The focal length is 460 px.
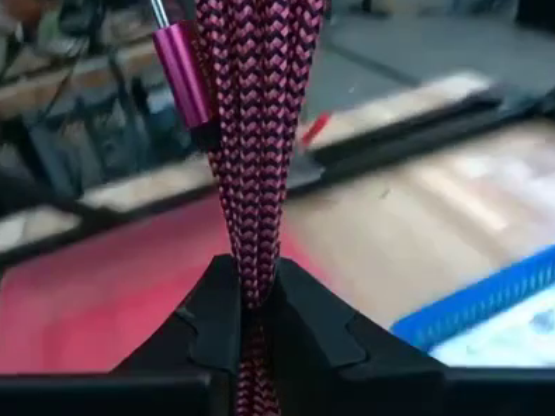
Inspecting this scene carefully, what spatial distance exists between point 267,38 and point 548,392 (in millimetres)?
60

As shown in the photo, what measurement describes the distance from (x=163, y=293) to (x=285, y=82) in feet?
1.284

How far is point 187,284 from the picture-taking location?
1.449 feet

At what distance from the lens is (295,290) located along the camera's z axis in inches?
3.40

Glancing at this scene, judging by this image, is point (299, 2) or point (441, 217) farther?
point (441, 217)

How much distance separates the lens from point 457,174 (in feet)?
1.726

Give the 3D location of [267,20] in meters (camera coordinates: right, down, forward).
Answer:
(-0.002, -0.030, 0.074)

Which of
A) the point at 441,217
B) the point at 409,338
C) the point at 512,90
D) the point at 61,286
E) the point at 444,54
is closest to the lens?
the point at 409,338

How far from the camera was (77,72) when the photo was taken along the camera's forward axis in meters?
1.324

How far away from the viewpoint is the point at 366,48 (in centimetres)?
341.8

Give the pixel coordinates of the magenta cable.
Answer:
(253, 107)

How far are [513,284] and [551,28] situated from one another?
3.200m

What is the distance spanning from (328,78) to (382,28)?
96.2 cm

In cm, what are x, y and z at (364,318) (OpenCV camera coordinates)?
(1.4, 1.8, 7.6)

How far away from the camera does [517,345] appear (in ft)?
0.990

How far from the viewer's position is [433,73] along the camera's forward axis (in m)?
2.810

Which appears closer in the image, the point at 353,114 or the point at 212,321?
the point at 212,321

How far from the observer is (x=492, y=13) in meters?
3.493
